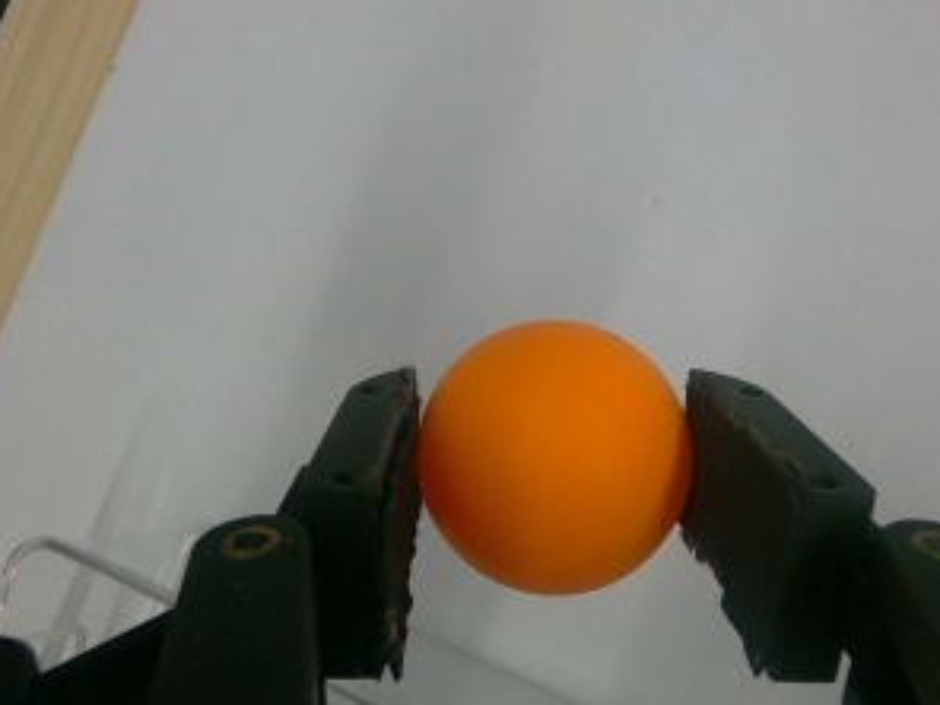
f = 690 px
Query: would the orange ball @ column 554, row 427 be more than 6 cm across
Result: No.
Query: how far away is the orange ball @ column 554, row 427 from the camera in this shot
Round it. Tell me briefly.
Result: The orange ball @ column 554, row 427 sits 3 in from the camera.
